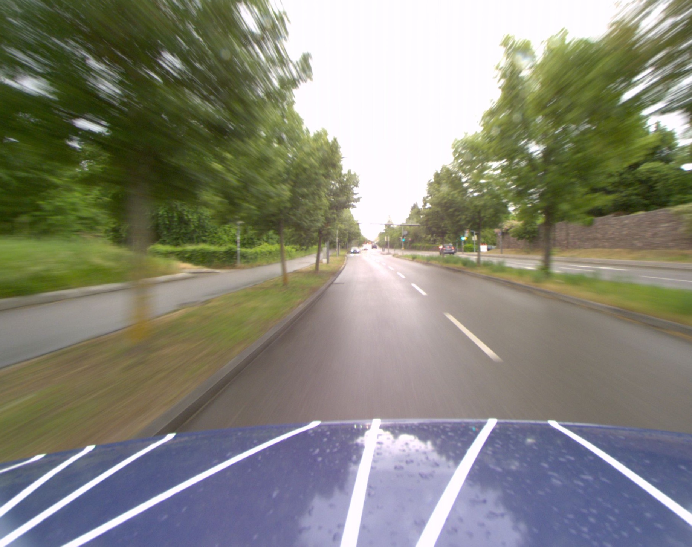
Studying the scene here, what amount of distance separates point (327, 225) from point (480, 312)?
420 inches

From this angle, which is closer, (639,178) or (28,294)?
(28,294)

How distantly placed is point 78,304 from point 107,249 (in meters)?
3.60

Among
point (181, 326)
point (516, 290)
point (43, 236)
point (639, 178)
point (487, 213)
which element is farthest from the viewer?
point (639, 178)

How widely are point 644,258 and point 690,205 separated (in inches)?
163

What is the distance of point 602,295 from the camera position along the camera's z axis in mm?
7788

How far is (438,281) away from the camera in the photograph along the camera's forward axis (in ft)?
47.8

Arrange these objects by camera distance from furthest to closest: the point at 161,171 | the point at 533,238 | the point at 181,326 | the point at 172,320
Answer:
the point at 533,238, the point at 172,320, the point at 181,326, the point at 161,171

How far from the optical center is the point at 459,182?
19029mm

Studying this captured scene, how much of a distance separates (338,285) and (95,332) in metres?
9.08

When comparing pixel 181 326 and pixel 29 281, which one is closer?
pixel 181 326

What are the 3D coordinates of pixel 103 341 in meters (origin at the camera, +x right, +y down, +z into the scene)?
(-4.02, 1.10, 6.28)

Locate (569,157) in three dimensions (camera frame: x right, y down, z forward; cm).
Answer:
(714, -366, 1002)

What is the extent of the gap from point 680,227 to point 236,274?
28.1 metres

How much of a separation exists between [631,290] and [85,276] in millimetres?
15739

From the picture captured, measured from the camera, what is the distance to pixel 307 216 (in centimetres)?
1432

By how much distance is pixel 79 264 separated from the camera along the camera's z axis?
36.8ft

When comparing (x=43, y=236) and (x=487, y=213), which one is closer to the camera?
(x=487, y=213)

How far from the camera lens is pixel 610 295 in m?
8.39

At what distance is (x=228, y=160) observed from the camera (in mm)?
6906

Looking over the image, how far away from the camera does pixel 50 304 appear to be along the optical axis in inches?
364

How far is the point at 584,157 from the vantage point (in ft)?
31.7

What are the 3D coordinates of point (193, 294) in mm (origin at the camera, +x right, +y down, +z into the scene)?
(-4785, 640, 11548)
